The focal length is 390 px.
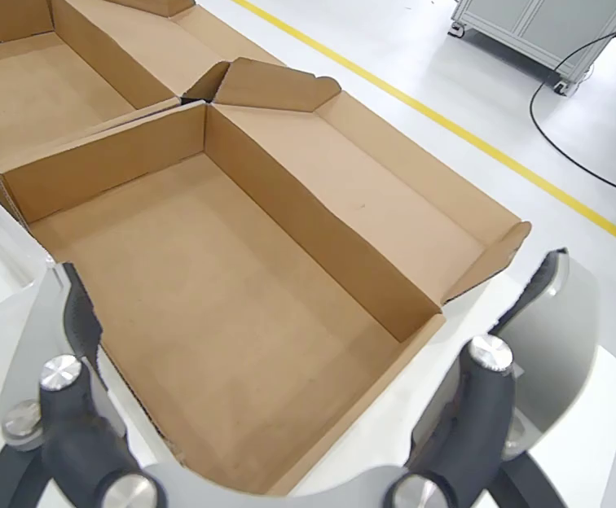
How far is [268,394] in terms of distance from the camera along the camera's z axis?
32.2 centimetres

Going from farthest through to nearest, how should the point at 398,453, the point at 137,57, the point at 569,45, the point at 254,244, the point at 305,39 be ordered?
the point at 569,45 > the point at 305,39 > the point at 137,57 > the point at 254,244 > the point at 398,453

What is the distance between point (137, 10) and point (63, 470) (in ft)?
2.398

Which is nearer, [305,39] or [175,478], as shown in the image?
[175,478]

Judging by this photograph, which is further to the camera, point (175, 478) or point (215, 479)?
point (215, 479)

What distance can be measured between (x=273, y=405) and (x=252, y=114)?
319 millimetres

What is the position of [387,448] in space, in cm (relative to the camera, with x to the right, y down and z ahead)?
(6.5, 16.2, 32.9)

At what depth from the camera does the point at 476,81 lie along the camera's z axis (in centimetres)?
230.4

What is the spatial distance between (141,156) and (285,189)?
0.518 ft

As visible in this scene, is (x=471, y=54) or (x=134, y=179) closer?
(x=134, y=179)

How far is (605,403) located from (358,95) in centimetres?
168.8

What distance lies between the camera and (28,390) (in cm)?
8.3

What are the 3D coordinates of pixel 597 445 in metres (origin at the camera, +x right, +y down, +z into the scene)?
(0.280, 0.187, 0.376)

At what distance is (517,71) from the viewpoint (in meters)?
2.580

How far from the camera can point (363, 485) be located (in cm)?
6.3

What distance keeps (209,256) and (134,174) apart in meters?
0.128

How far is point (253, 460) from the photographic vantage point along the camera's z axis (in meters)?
0.290

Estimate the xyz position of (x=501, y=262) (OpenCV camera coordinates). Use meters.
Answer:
(0.170, 0.008, 0.348)

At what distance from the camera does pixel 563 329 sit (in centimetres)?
8.7

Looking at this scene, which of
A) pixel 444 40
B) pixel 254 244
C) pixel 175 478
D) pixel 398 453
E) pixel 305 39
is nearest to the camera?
pixel 175 478

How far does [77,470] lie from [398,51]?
8.545ft

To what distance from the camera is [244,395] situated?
0.316 metres

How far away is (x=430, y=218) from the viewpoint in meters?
0.477
